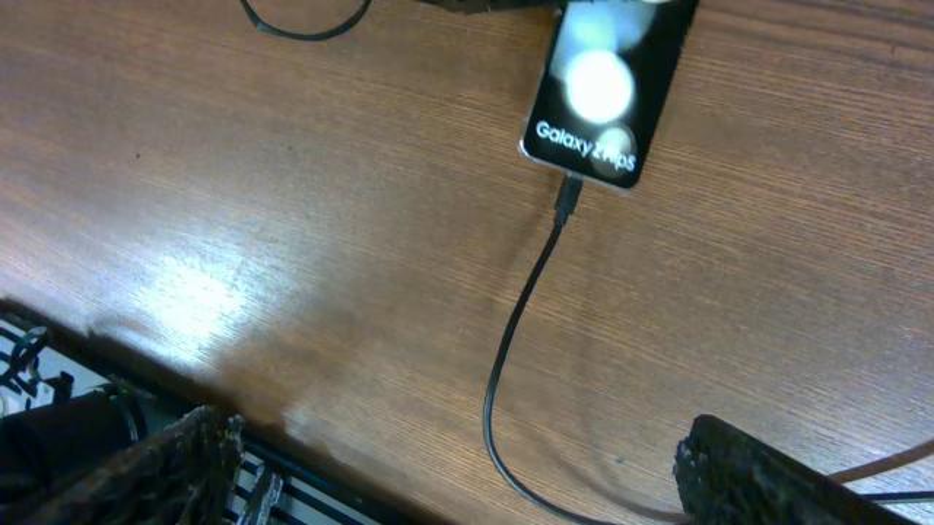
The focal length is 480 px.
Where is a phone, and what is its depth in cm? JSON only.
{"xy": [618, 43], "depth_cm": 23.7}
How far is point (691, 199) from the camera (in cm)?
24.8
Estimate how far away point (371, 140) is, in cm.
30.5
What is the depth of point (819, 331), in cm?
23.3
